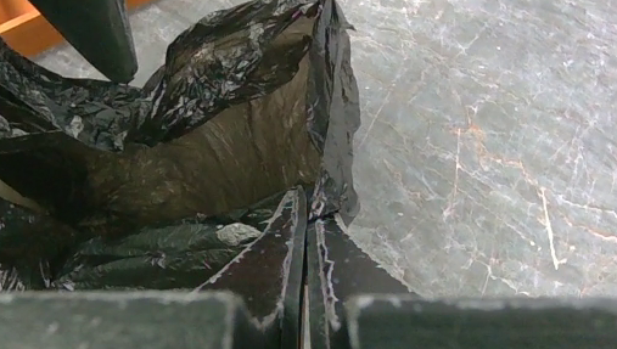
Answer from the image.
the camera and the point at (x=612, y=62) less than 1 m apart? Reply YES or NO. YES.
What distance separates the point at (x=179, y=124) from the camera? 18.9 cm.
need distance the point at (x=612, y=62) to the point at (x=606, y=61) 0.6 cm.
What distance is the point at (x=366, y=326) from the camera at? 3.5 cm.
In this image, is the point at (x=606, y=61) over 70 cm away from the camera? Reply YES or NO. NO.
